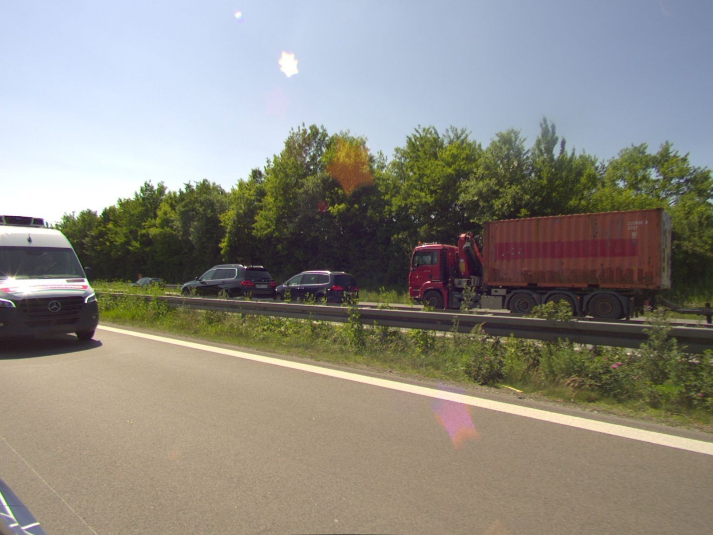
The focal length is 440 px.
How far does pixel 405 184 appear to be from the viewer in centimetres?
3747

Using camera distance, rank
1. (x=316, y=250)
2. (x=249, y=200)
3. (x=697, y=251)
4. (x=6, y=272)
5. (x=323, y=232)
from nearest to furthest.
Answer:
(x=6, y=272), (x=697, y=251), (x=323, y=232), (x=316, y=250), (x=249, y=200)

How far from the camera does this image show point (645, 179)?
3262 centimetres

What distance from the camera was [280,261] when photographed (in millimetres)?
44238

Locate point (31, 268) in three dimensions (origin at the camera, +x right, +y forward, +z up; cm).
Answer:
(-924, 1243, -3)

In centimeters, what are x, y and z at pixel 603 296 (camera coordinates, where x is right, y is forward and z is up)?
(847, 1545, -96)

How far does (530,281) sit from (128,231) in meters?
61.2

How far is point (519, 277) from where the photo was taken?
1838 centimetres

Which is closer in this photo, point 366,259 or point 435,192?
point 435,192

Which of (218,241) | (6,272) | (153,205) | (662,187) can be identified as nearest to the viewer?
(6,272)

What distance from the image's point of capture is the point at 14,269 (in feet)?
39.7

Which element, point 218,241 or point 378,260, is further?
point 218,241

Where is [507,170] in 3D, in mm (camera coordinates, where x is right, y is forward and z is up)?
(10183, 30350, 6352)

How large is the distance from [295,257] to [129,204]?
36680 mm

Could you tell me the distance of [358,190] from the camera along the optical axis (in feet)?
132

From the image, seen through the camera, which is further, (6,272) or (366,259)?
(366,259)

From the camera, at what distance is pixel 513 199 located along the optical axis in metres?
28.0

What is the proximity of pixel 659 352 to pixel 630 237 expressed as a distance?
1109cm

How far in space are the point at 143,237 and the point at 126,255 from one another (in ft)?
21.1

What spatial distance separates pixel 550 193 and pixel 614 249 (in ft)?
46.4

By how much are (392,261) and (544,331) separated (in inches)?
1130

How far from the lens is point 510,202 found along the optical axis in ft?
91.7

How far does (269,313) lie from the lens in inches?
404
